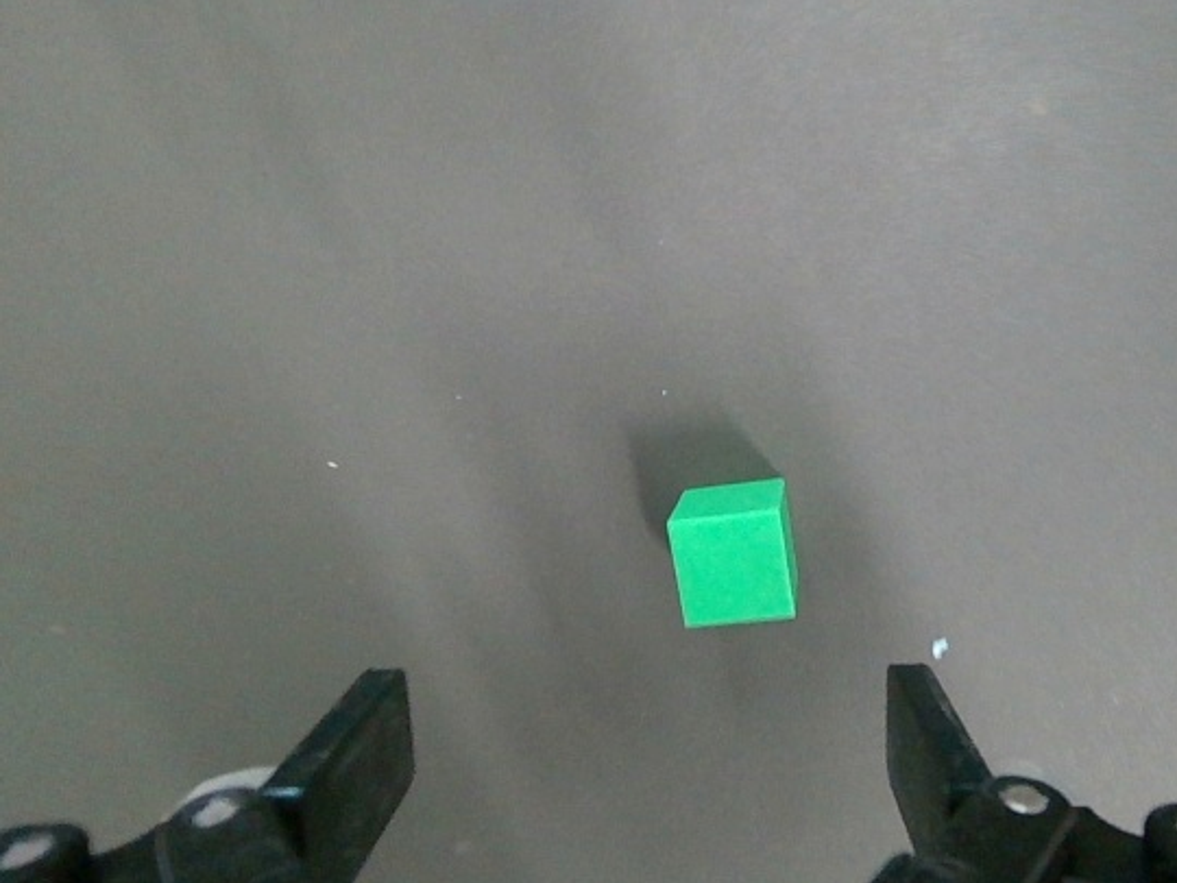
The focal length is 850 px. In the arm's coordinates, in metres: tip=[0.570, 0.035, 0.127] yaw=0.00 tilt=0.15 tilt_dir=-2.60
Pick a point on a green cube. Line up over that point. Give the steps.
Green cube: at (729, 528)
Where the gripper would land: (707, 565)
Offset right in the picture ≈ 0.007 m
Offset up in the picture ≈ 0.012 m
Picture right, in the arm's axes = (cos(yaw), sin(yaw)) = (cos(0.00), sin(0.00)) = (1.000, 0.000)
Picture up, in the arm's axes = (-sin(yaw), cos(yaw)) = (0.000, 1.000)
Move = offset right × picture right + offset up × picture up = 0.007 × (1.000, 0.000) + 0.012 × (0.000, 1.000) = (0.007, 0.012) m
Target = tip + move = (0.570, 0.035) + (0.007, 0.012) = (0.577, 0.047) m
Distance to move = √(0.007² + 0.012²) = 0.014 m
Lined up already (within 0.02 m)? 0.014 < 0.02, so yes
